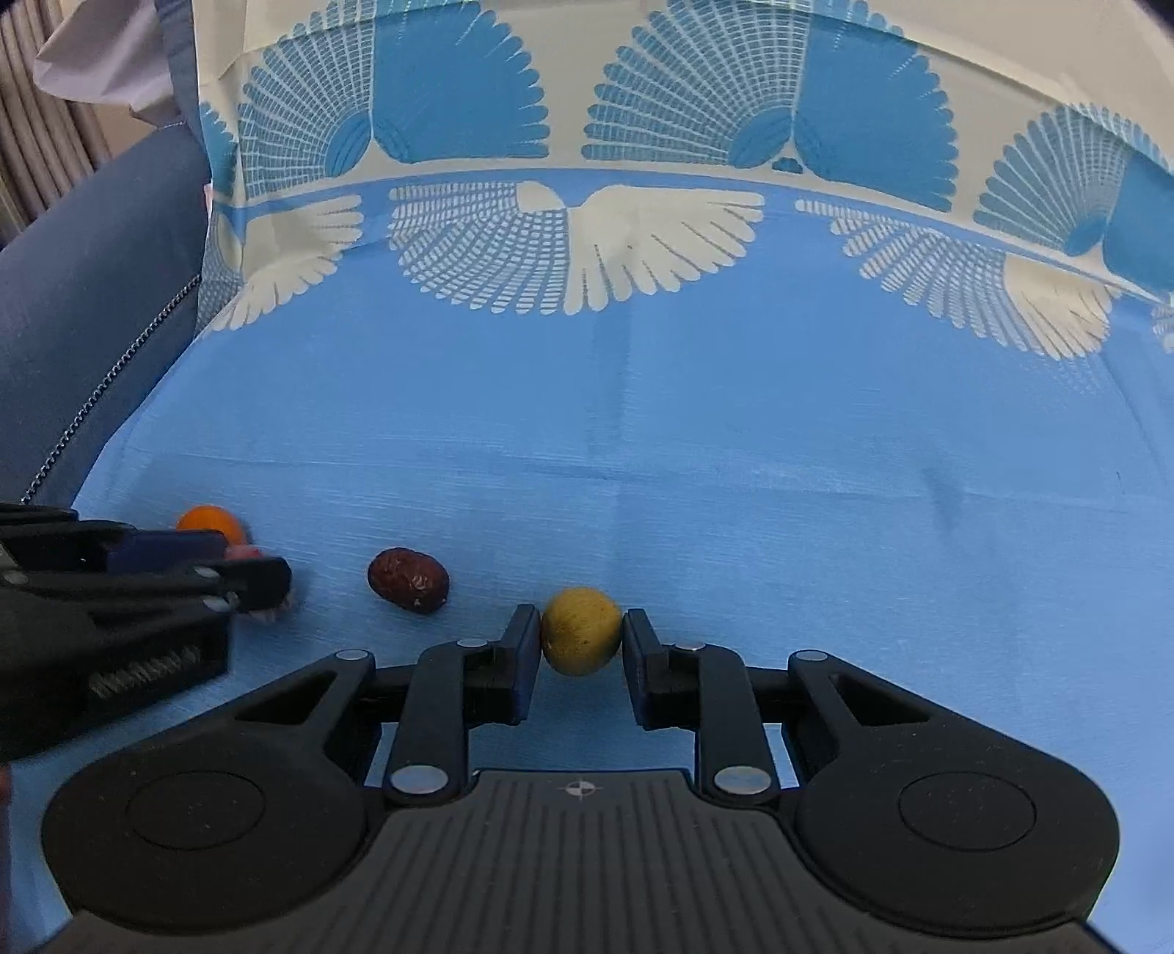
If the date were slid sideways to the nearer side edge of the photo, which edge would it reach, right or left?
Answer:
Left
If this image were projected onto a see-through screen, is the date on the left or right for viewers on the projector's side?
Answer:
Left
